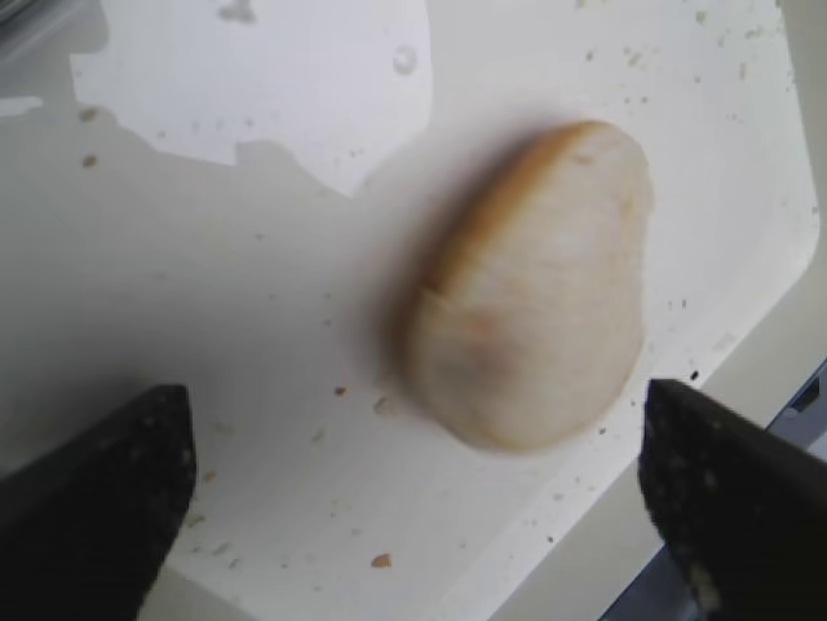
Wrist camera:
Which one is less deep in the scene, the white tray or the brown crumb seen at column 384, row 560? The white tray.
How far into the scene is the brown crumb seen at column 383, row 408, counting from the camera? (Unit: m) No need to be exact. 0.17m.
